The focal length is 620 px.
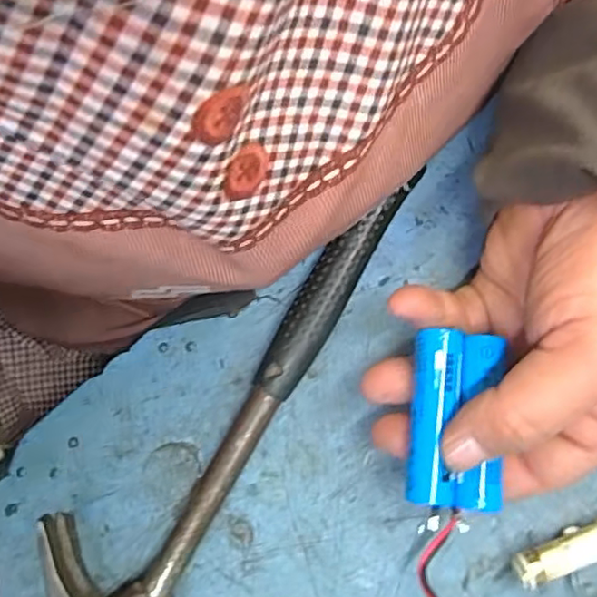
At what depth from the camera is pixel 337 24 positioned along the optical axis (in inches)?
6.55

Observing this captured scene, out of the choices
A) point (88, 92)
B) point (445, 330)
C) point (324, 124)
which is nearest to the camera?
point (88, 92)

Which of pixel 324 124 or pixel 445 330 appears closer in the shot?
pixel 324 124

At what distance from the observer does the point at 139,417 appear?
0.931 feet

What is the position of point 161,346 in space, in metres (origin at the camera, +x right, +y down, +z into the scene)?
(-0.061, 0.022, 0.290)

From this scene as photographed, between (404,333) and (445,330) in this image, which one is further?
(404,333)

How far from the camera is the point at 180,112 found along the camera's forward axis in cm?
14.2

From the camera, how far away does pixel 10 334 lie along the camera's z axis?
0.55 m

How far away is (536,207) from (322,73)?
0.326 ft

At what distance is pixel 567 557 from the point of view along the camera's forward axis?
23.7cm

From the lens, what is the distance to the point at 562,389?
0.20 m

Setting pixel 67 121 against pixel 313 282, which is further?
pixel 313 282

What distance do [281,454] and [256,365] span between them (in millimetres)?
41

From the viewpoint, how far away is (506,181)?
8.72 inches

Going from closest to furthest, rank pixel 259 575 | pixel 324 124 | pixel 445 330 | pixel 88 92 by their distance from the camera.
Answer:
1. pixel 88 92
2. pixel 324 124
3. pixel 445 330
4. pixel 259 575

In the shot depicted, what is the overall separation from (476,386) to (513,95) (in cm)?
11.3

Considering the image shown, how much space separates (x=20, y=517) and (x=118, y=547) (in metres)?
0.04

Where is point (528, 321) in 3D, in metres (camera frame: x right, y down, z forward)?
(0.083, 0.009, 0.216)

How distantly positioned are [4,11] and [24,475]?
22.0cm

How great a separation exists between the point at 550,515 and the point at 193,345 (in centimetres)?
17.3

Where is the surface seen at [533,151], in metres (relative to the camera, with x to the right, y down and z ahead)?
(0.082, -0.051, 0.211)

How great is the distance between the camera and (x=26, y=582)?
27.1 cm

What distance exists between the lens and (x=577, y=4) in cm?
22.0
